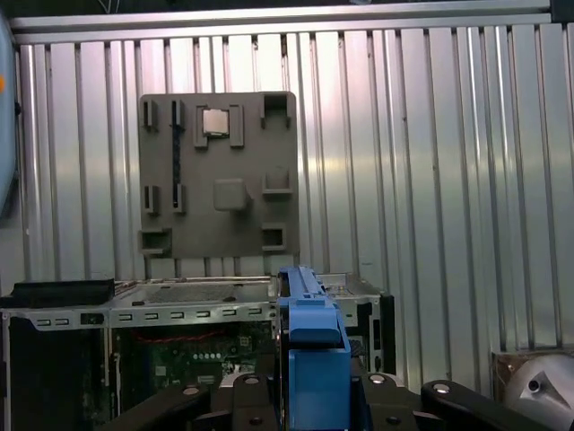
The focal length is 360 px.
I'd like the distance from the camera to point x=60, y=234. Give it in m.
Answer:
I'd estimate 0.472m.
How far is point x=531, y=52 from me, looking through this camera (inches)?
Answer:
I'd estimate 19.6in.
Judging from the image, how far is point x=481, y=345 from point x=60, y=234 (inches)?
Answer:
Looks like 23.3in.
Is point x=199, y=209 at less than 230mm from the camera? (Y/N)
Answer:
N.
